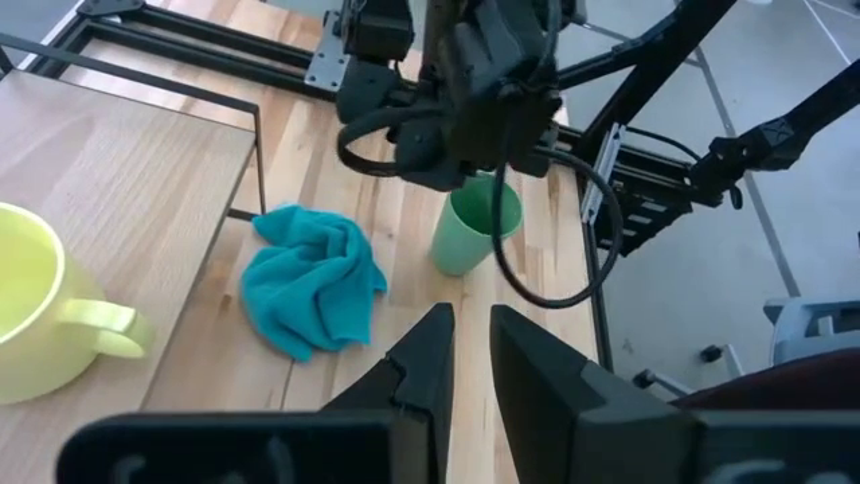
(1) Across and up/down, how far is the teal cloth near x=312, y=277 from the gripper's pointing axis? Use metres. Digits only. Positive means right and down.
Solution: (-0.132, 0.121)
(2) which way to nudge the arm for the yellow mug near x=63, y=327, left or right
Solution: left
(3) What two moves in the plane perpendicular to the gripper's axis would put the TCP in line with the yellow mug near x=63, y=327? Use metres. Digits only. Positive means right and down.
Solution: (-0.197, 0.057)
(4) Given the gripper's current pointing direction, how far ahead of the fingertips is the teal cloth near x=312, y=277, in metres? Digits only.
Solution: 0.298
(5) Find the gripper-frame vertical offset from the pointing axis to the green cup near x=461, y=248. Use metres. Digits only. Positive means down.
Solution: 0.110
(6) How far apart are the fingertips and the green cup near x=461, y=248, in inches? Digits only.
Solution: 14.7
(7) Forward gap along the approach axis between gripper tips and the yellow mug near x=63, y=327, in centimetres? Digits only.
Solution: 9.3
